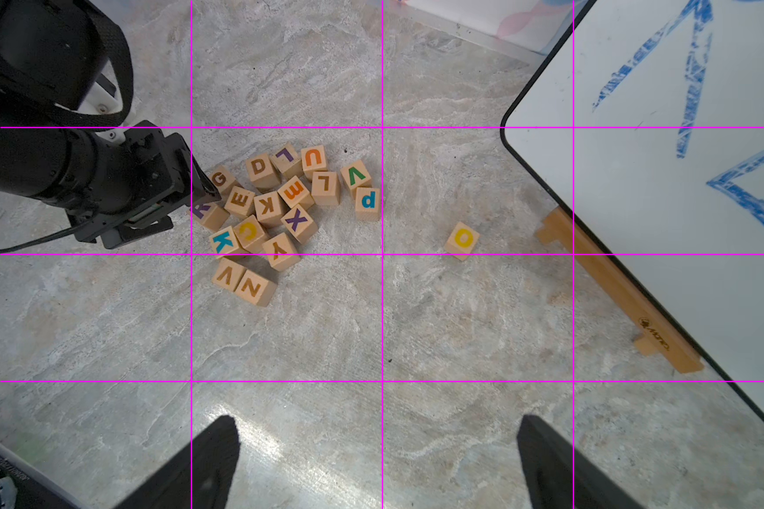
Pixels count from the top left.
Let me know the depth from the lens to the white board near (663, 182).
approx. 0.256m
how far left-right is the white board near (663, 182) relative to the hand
right 0.242m
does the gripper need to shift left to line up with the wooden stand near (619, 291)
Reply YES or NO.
NO
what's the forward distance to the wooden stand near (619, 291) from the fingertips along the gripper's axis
approx. 0.196m
